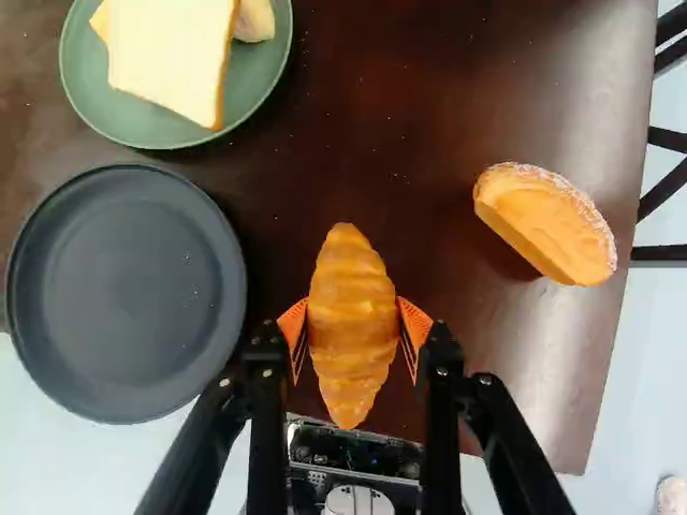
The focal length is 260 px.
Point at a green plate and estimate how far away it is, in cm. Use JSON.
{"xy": [125, 118], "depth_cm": 26.2}
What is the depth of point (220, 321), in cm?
25.6
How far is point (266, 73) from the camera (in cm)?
26.0
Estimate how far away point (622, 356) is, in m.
0.929
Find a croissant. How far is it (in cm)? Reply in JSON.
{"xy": [351, 300], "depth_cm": 16.1}
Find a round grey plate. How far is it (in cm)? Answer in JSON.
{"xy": [125, 299], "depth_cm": 26.4}
